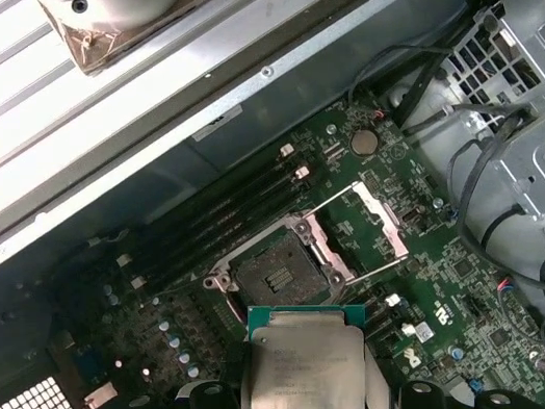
Find the real distance, not the image one, between the surface at (432, 226) and the surface at (87, 169).
9.7 inches

Find the real distance, not the image one, between the surface at (74, 249) and the surface at (187, 314).
3.8 inches

Find the real distance, not the image one, between the surface at (94, 253) and the surface at (385, 141).
9.3 inches

Relative to the camera, is the surface at (187, 314) nearer than the surface at (282, 98)?
no

Which has the larger distance to the camera, the surface at (385, 141) or the surface at (87, 169)?
the surface at (385, 141)

